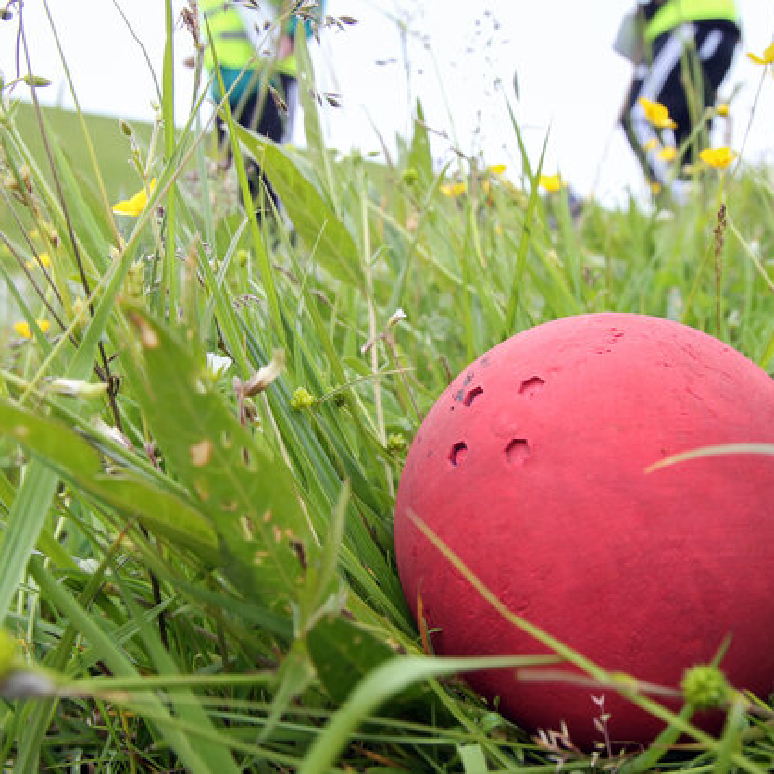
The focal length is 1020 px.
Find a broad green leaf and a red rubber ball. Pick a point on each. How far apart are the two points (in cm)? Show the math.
Broad green leaf: at (306, 210), depth ≈ 33.6 cm
Red rubber ball: at (617, 521), depth ≈ 24.8 cm
Offset across the image ≈ 12.5 cm
Depth offset = 33.6 − 24.8 = 8.8 cm
Straight-line distance = √(offset across the image² + depth offset²) = √(12.5² + 8.8²) = 15.3 cm
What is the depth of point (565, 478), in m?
0.254
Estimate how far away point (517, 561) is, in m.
0.253
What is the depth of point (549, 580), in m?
0.251
